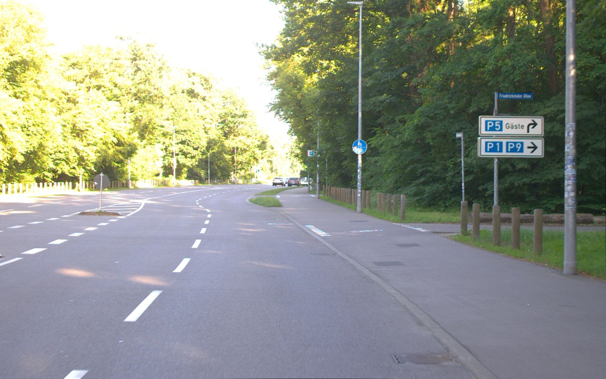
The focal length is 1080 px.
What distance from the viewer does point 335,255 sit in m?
22.3

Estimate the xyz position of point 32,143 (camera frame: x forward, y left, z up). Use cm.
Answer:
(7369, 1827, 286)

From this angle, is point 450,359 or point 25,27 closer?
point 450,359

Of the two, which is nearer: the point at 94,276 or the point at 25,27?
the point at 94,276

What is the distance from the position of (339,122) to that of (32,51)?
22.5 meters

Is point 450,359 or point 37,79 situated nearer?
point 450,359

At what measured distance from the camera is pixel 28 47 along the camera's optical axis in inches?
2781

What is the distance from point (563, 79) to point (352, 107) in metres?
19.0

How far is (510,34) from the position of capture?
4233cm

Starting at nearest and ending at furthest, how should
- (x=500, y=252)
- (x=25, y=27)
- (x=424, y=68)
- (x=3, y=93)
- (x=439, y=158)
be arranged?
(x=500, y=252) → (x=439, y=158) → (x=424, y=68) → (x=3, y=93) → (x=25, y=27)

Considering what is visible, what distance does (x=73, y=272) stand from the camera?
17.3 metres

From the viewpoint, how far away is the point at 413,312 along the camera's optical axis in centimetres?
1271

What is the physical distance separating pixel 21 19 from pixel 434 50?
34.6 meters

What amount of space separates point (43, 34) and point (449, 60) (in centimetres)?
3615

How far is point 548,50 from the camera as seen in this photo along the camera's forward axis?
4027 centimetres

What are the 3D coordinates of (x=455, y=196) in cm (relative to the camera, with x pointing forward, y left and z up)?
(4365, -624, -43)

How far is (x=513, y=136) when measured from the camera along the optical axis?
24787mm

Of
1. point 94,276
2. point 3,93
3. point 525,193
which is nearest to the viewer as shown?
point 94,276

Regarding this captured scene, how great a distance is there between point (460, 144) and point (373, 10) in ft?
46.9

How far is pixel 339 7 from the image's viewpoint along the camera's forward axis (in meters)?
55.5

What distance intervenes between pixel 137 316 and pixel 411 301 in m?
3.68

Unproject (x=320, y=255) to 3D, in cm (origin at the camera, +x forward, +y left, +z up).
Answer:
(2228, -41, -143)

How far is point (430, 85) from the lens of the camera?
154 feet
